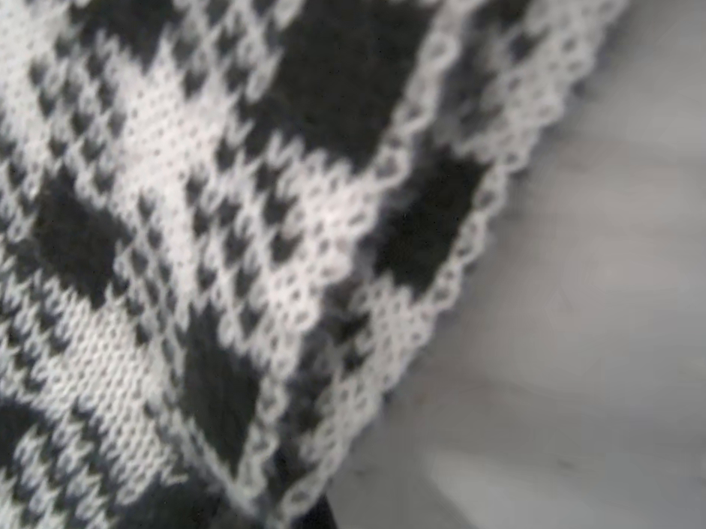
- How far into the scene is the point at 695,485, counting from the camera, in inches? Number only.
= 3.7
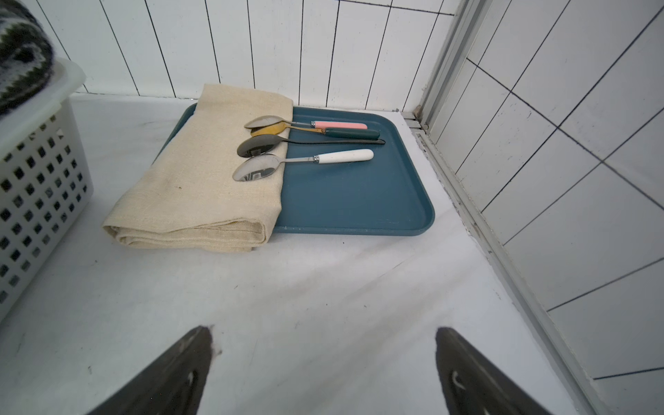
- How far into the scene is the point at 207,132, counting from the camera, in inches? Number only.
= 11.7
